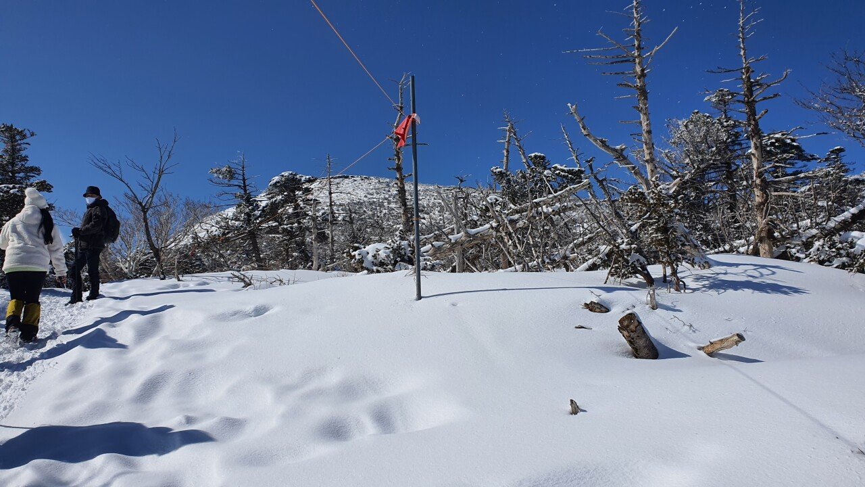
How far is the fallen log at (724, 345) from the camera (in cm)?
302.1
